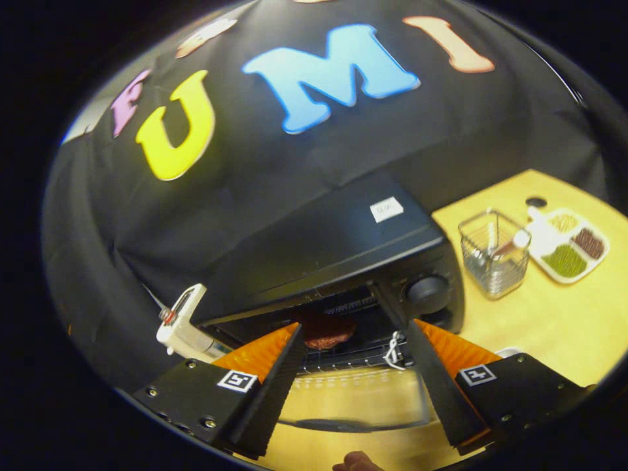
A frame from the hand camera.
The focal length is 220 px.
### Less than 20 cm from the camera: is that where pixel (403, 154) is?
no

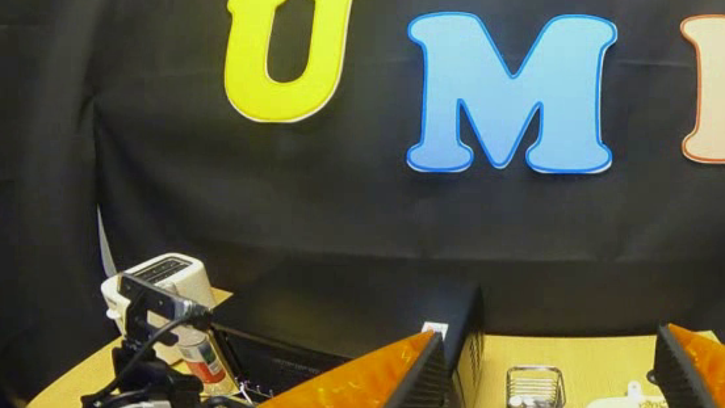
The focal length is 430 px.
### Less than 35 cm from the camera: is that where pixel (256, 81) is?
no

